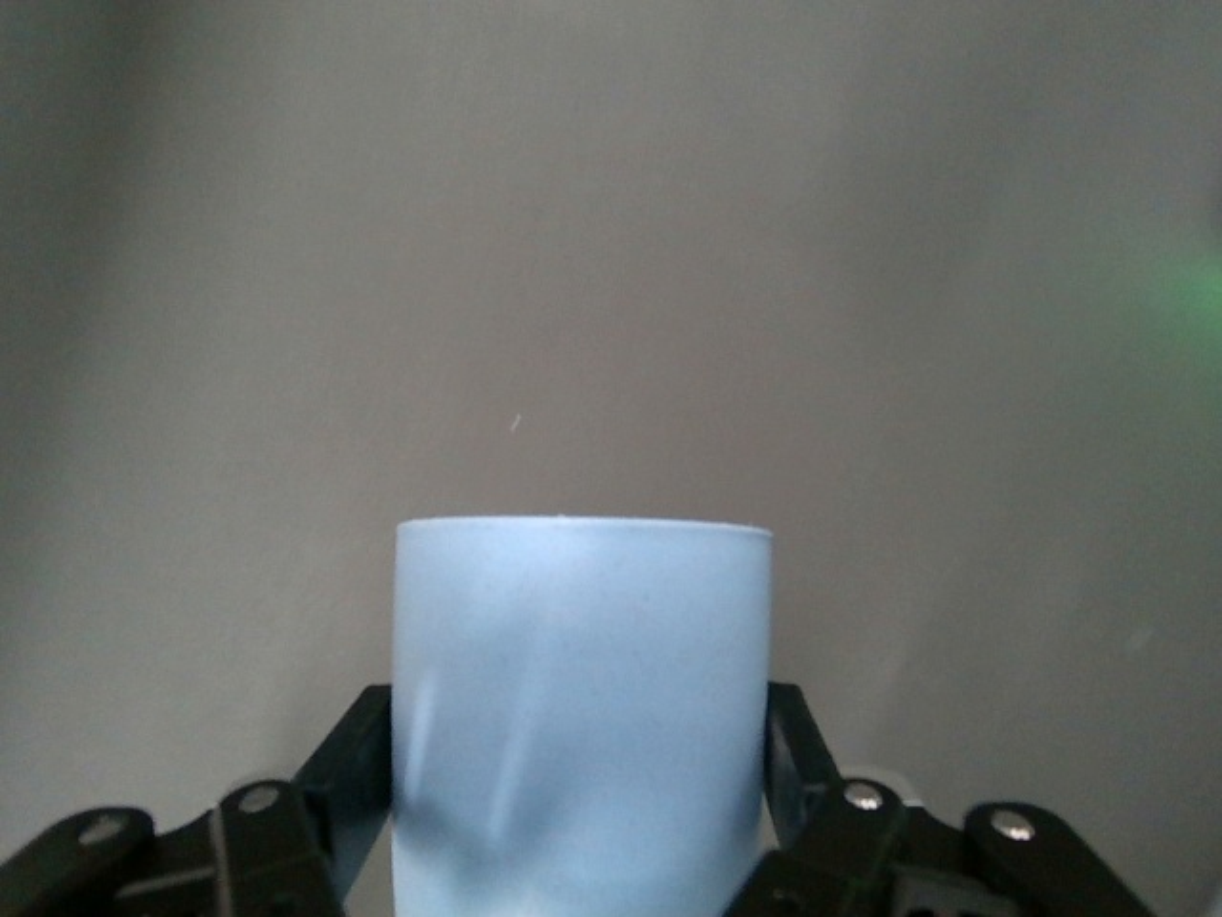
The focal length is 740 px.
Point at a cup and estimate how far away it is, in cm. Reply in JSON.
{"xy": [583, 658], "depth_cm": 11.9}
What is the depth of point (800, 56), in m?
0.49
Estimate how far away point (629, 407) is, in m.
0.53
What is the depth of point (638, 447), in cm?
53.7
